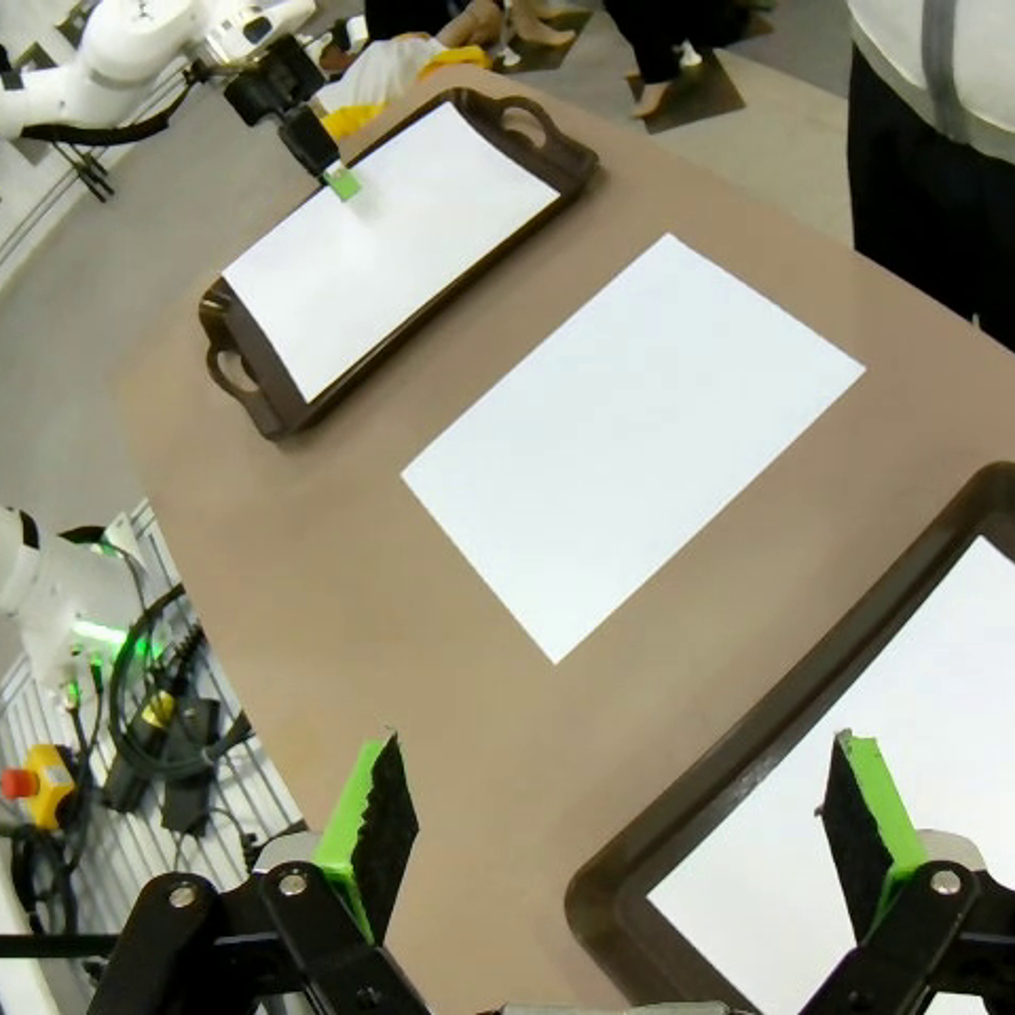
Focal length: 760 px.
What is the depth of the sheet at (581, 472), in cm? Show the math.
True size ≈ 29.4 cm
Endpoints: (476, 569), (767, 301)
Size in pixels = √((767 − 476)² + (569 − 301)²) = 396 px
Distance = focal length × true size ÷ size in pixels = 760 × 29.4 ÷ 396 = 56.4 cm
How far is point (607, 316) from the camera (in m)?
0.587
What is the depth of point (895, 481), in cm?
47.4
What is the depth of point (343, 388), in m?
0.619
